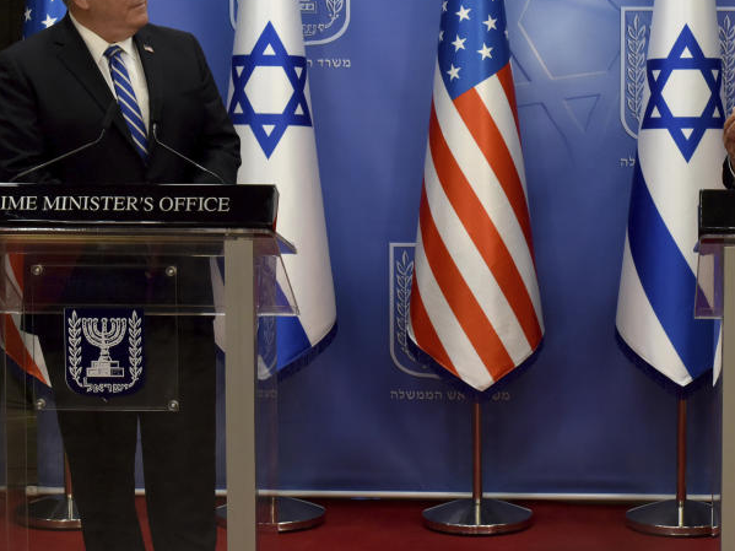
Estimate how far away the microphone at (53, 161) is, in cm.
282.9
